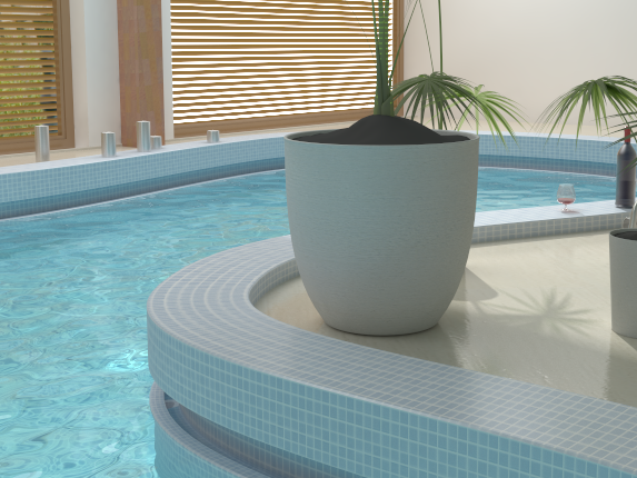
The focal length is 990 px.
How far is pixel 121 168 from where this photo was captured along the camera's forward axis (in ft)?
25.6

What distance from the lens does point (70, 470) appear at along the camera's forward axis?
9.45ft

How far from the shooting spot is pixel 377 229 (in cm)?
307

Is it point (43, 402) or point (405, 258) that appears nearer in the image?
point (405, 258)

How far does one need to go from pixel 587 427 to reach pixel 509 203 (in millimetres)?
5395

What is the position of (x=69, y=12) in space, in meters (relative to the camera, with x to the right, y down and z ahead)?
(-2.34, -2.13, 9.16)

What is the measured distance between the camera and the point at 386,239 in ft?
10.1

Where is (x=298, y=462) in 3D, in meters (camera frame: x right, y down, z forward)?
(-0.06, 0.62, 2.80)

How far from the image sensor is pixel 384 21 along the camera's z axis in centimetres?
322

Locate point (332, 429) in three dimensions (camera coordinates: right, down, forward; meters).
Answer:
(0.04, 0.49, 2.56)

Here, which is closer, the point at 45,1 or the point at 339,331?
the point at 339,331

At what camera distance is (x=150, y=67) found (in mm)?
9317

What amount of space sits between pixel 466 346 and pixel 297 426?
0.76m

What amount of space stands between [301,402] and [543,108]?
10.0m

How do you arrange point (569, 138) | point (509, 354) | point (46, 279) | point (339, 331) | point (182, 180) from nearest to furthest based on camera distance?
point (509, 354), point (339, 331), point (46, 279), point (182, 180), point (569, 138)

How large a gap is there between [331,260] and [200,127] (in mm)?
7665

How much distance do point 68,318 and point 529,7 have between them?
890 centimetres

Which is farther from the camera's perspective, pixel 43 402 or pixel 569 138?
pixel 569 138

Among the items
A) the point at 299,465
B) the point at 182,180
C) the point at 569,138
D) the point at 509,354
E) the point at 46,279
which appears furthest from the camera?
the point at 569,138

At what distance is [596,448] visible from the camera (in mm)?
2164

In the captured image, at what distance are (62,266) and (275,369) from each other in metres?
3.12

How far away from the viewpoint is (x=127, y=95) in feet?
30.8

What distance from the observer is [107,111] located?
9.37 m
